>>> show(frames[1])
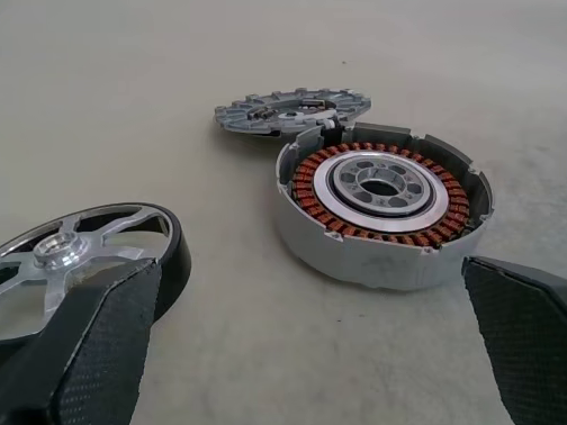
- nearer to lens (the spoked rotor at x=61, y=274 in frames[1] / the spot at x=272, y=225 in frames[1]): the spoked rotor at x=61, y=274 in frames[1]
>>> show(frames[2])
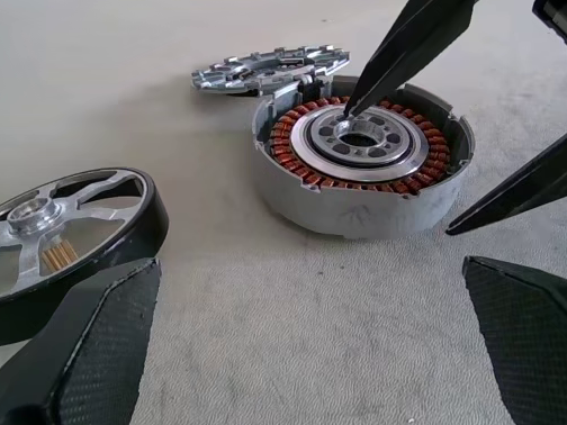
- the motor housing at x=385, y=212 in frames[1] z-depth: 18.6 cm
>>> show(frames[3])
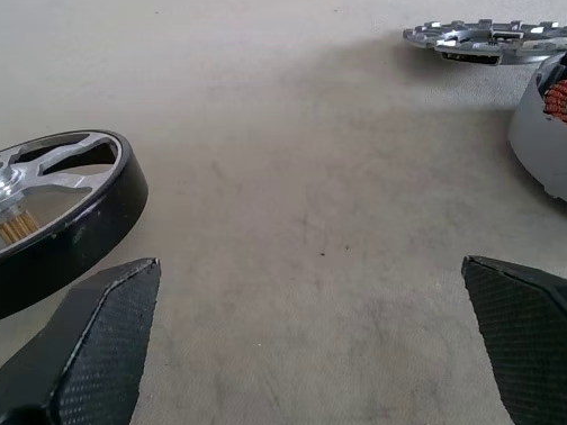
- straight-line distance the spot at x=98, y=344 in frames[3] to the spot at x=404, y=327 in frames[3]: 9.0 cm
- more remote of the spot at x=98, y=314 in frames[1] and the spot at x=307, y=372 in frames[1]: the spot at x=307, y=372 in frames[1]
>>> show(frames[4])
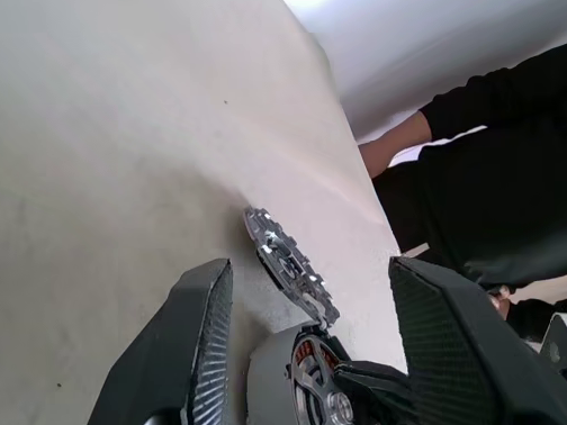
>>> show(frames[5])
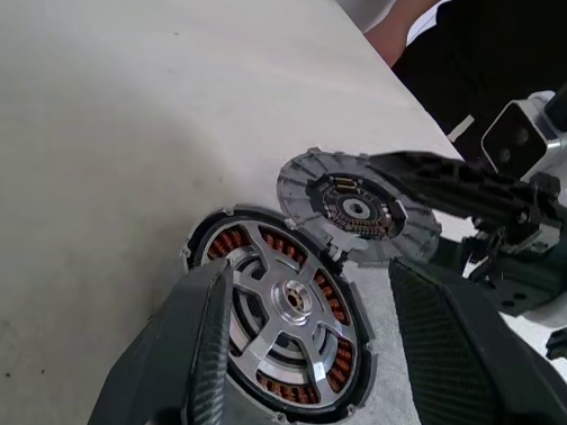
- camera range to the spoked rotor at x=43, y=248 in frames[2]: 14.2 cm
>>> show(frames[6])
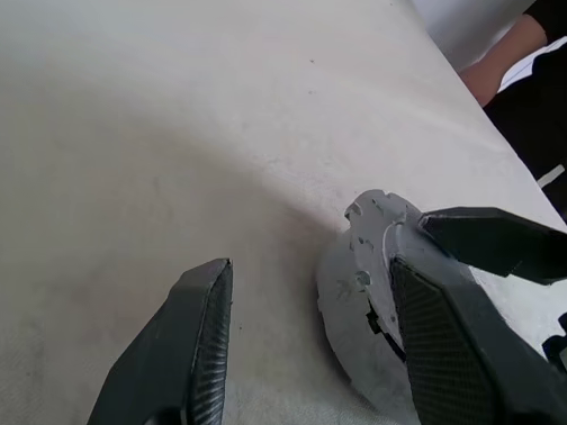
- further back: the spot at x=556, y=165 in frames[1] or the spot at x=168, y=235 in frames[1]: the spot at x=556, y=165 in frames[1]
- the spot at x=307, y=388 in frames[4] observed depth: 20.5 cm
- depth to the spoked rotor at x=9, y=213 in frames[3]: 13.1 cm
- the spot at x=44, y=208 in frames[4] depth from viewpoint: 14.8 cm
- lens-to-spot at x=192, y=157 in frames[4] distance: 25.5 cm
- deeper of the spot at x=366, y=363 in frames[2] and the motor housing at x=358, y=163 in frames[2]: the motor housing at x=358, y=163 in frames[2]
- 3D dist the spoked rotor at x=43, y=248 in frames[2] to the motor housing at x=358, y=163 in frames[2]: 12.4 cm
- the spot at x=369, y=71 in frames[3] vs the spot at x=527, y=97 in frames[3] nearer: the spot at x=527, y=97 in frames[3]
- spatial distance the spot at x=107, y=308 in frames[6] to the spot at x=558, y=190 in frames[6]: 90.1 cm
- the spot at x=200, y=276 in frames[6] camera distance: 9.8 cm
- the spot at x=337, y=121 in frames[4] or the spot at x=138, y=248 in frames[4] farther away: the spot at x=337, y=121 in frames[4]
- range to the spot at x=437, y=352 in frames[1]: 15.8 cm
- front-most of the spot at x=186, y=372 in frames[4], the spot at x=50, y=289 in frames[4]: the spot at x=186, y=372 in frames[4]
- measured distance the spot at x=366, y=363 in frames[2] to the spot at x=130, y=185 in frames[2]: 10.5 cm
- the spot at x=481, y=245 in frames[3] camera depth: 15.4 cm
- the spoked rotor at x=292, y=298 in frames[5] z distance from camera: 16.8 cm
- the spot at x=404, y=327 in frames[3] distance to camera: 12.8 cm
